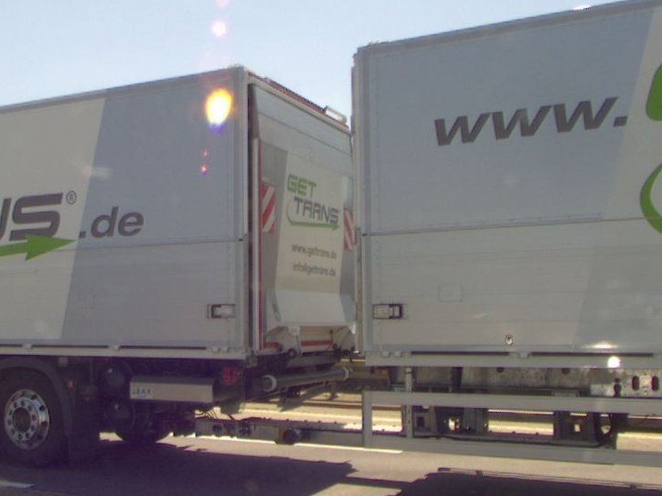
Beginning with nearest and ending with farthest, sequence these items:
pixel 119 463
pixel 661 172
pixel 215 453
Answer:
pixel 661 172
pixel 119 463
pixel 215 453

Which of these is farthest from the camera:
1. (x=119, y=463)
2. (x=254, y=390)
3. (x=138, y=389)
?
(x=119, y=463)

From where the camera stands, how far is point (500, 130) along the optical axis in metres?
7.07

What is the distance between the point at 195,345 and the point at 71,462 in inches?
92.2

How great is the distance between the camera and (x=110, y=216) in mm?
8347

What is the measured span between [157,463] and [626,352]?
477 cm

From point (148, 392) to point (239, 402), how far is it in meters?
0.97

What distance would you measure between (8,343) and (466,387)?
14.9 feet

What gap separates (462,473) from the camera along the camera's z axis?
903 cm

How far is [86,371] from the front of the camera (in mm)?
8950

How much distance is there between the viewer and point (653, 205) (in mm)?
6641

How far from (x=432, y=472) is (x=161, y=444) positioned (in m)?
3.38

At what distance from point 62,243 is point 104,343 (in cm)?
110

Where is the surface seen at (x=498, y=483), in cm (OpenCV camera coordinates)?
(152, 212, 852)

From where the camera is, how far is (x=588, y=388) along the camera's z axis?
23.8 feet

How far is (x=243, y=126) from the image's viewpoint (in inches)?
309

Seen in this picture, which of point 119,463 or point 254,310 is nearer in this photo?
point 254,310

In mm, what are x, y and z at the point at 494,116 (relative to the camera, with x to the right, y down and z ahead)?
(1181, -940, 7107)

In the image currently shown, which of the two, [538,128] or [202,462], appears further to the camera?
[202,462]

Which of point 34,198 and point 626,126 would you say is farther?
point 34,198

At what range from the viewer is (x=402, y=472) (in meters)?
8.99

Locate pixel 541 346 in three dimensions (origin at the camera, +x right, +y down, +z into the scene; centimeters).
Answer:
(156, 73, 712)

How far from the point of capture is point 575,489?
8.35 metres
